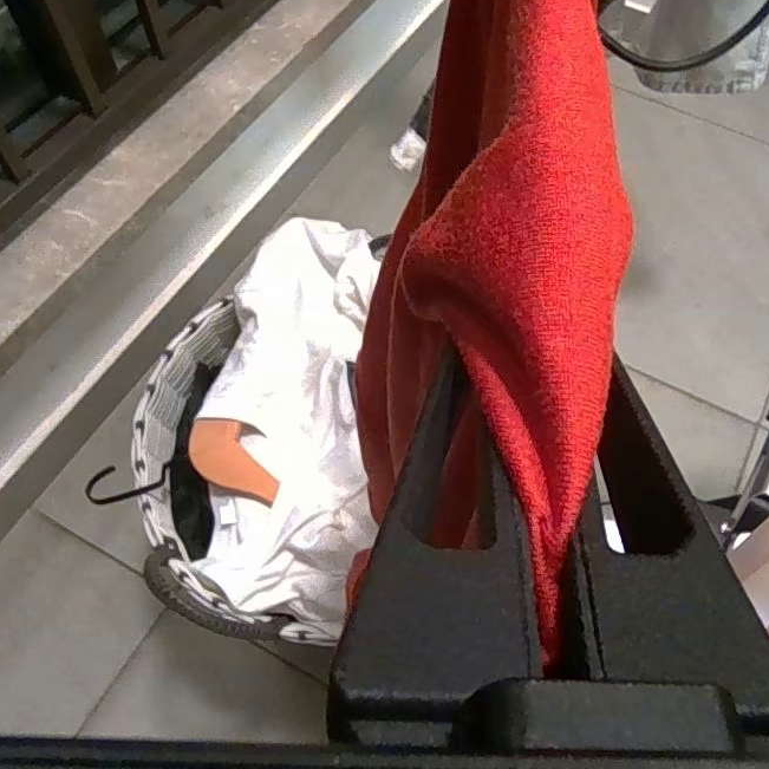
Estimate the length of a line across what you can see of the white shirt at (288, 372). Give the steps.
Actual size ~ 40.4 cm
Edges: (284, 612), (291, 220)
Size in the image = sqrt((291 - 284)**2 + (612 - 220)**2) = 392 px
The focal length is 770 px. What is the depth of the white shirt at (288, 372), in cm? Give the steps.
Distance from the camera = focal length * actual size / size in the image = 770 * 40.4 / 392 = 79.4 cm
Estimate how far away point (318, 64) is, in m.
1.242
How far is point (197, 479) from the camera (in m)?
0.765
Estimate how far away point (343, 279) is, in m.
0.796
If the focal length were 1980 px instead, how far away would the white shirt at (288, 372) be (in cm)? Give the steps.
Distance from the camera = focal length * actual size / size in the image = 1980 * 40.4 / 392 = 204.1 cm
